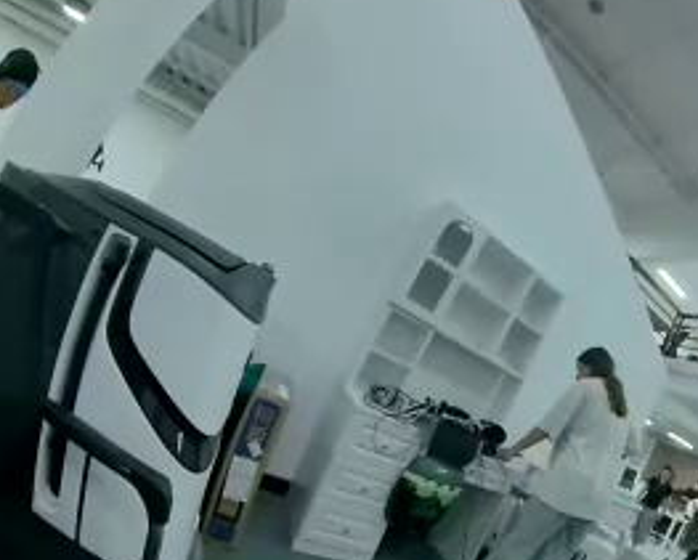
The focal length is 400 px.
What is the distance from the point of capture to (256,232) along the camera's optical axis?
7.306ft

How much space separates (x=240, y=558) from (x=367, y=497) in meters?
0.599

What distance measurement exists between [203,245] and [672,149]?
22.347ft

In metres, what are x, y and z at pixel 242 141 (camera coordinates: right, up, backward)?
(-0.562, 0.700, -2.235)

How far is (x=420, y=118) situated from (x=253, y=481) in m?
2.027

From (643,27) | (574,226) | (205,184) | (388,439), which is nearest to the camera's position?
(388,439)

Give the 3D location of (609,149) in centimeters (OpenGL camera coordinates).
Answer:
(400.5, 242.3, -575.0)

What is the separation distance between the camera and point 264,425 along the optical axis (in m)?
1.559

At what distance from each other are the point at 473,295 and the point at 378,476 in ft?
3.685

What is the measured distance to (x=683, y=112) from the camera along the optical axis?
4.348 m

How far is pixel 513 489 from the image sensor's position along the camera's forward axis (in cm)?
211.2

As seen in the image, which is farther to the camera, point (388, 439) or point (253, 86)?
point (253, 86)

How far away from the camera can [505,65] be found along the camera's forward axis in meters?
2.442

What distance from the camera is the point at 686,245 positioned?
4.938 metres

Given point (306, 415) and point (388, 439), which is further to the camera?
point (306, 415)

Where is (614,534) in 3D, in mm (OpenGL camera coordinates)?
(1815, -1881, -2081)

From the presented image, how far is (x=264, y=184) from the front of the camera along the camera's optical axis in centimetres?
223.9

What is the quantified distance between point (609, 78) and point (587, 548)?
6.194 meters

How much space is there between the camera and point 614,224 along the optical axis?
2575 millimetres

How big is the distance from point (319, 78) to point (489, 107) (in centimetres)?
100.1

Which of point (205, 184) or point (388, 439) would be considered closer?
point (388, 439)

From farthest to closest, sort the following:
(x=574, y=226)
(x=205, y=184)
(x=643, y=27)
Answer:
(x=643, y=27) → (x=574, y=226) → (x=205, y=184)

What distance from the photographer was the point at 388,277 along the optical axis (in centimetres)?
230.0
